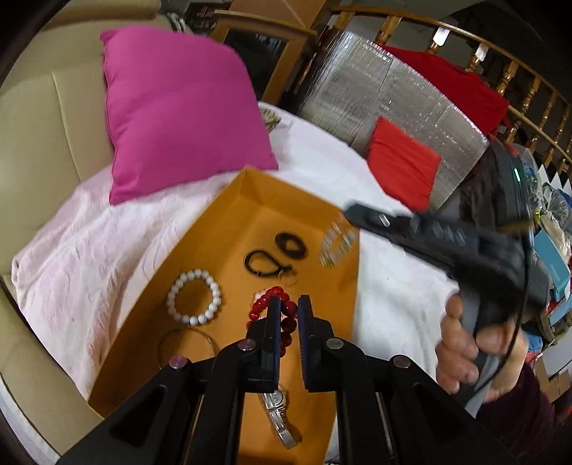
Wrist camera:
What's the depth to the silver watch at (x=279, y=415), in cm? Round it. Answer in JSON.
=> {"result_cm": 16}
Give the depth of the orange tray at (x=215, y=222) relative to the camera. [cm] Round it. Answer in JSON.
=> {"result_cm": 28}
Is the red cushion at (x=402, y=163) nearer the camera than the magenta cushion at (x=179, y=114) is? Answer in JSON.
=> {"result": false}
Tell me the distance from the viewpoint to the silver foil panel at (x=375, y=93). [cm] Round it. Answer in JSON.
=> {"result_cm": 81}
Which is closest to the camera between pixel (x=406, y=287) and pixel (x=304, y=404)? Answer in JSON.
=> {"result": "pixel (x=304, y=404)"}
